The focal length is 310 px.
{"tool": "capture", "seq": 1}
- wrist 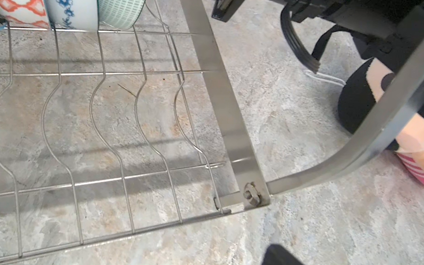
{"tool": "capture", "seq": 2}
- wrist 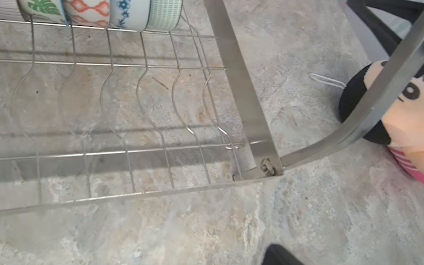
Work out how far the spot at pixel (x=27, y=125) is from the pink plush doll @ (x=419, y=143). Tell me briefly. Around 0.474 m, point to point.
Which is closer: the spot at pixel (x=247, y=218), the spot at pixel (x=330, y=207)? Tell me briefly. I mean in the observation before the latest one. The closer one is the spot at pixel (x=247, y=218).
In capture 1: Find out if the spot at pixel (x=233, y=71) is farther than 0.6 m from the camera No.
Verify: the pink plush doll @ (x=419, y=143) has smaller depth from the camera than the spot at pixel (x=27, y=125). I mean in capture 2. No.
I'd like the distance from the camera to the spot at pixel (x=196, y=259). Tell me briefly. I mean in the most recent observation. 0.323 m from the camera.
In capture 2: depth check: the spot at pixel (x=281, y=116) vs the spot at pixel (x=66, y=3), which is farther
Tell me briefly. Farther: the spot at pixel (x=281, y=116)
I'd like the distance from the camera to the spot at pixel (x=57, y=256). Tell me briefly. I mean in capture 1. Roughly 0.225 m.
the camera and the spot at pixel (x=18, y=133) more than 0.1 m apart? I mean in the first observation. Yes.
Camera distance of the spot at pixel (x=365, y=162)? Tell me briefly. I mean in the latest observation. That's 0.518 m.
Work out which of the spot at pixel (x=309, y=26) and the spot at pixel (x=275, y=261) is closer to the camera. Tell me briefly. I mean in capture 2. The spot at pixel (x=275, y=261) is closer to the camera.
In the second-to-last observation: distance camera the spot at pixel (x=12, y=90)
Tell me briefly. The camera is 0.234 m from the spot at pixel (x=12, y=90).
